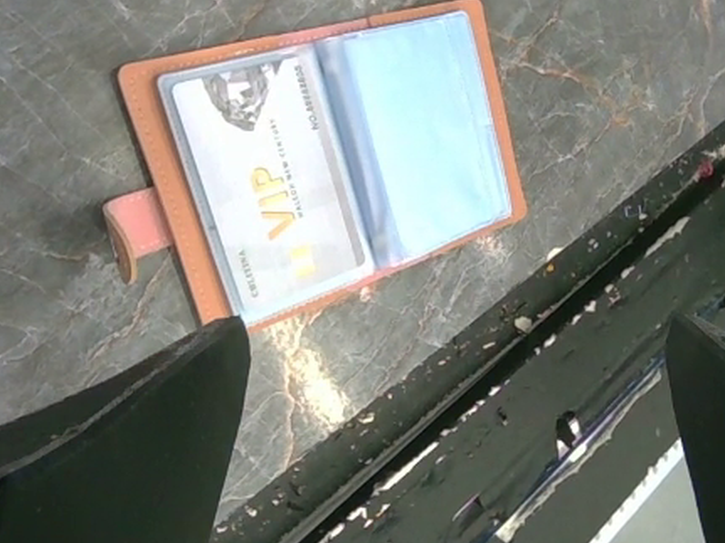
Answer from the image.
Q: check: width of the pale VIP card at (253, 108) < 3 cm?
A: No.
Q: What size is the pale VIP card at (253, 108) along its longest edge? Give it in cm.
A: About 9.2 cm.
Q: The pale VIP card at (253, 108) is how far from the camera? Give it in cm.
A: About 26.7 cm.
